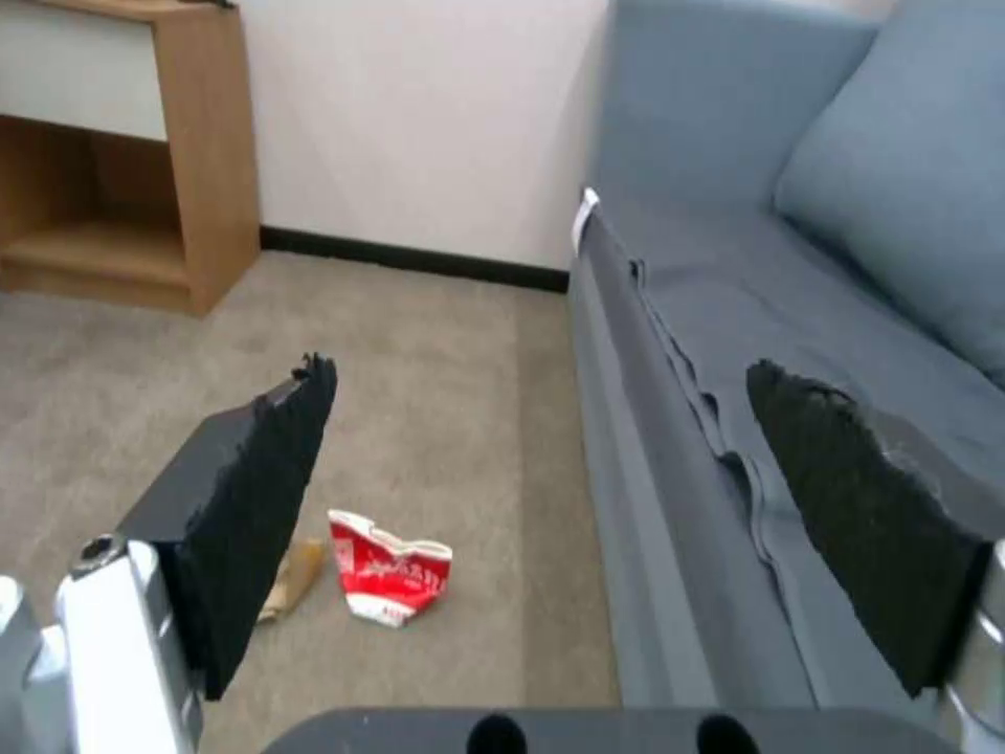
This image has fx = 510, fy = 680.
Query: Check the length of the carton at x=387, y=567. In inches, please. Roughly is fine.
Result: It's 6 inches long.
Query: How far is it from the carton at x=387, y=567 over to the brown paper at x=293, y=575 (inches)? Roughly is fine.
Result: 5 inches
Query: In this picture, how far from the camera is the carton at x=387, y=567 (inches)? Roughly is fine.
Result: Its depth is about 26 inches.
